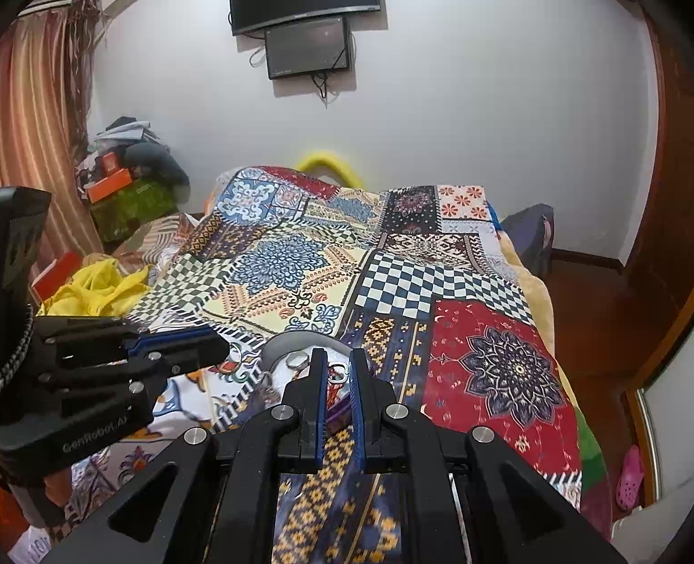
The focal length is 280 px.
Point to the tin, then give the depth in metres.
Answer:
(282, 342), 0.247 metres

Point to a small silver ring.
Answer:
(337, 372)

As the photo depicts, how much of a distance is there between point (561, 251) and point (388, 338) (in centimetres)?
173.6

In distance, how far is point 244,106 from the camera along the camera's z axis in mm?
1202

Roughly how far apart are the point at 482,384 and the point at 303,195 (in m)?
0.540

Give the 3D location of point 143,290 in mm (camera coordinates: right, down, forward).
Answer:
(-478, 17, 532)

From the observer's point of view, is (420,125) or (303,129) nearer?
(420,125)

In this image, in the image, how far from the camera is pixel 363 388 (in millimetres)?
89

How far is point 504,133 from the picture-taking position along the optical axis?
107.5 cm

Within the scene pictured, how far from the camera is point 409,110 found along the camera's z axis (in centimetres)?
112.1

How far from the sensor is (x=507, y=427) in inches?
6.77

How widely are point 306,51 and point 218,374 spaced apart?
4.407ft

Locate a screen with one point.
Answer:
(307, 39)

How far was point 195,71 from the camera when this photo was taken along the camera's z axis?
1064mm

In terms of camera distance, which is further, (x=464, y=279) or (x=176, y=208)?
(x=176, y=208)

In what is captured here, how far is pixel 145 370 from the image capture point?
97mm

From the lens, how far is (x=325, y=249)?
1.260ft

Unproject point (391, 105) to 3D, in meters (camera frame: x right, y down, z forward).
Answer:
(0.219, -0.835, 1.121)

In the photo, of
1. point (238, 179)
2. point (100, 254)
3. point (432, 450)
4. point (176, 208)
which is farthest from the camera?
point (176, 208)

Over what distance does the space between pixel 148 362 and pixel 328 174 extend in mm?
1393
